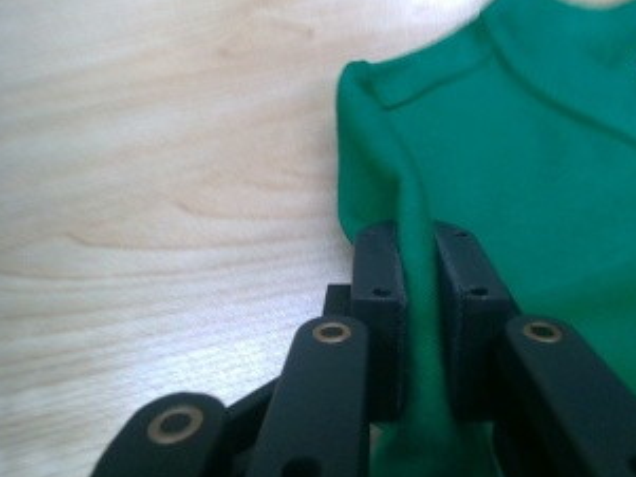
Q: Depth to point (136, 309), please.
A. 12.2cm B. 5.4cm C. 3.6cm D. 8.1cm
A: A
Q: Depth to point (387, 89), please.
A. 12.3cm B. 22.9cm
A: A
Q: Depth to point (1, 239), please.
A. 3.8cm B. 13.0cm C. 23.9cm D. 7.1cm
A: B
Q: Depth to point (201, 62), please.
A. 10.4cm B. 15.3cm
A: B
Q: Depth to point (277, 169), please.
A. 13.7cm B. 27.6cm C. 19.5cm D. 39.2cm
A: A
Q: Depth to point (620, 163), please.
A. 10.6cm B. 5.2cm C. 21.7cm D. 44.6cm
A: A
